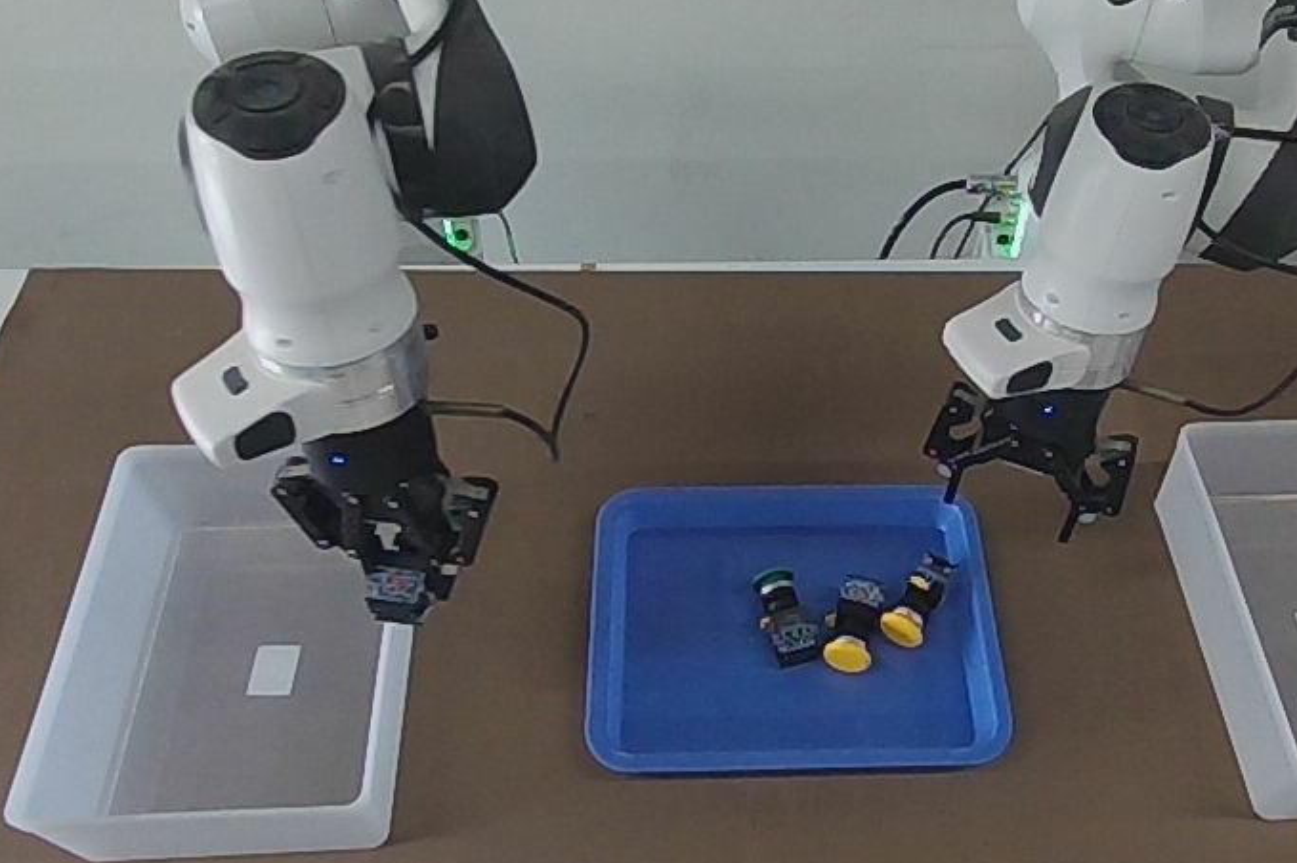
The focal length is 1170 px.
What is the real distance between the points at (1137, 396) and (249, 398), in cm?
83.7
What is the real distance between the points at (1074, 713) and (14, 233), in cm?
189.8
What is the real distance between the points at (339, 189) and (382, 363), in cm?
10.0
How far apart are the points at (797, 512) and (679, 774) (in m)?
0.265
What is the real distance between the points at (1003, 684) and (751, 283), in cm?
51.9
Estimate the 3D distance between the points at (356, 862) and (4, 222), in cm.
159.4
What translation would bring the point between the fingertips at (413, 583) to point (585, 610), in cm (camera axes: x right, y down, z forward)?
8.9, 3.7, 19.5
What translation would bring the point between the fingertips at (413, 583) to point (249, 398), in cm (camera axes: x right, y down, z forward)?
-3.0, -10.9, -19.0
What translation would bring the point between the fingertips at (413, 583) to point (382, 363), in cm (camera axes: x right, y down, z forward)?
3.6, -12.8, -18.1
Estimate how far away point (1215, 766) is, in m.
0.925
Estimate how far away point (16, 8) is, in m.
1.635
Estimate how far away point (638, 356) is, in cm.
117.5
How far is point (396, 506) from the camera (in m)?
0.703
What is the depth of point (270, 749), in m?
0.919
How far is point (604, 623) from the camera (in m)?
0.965
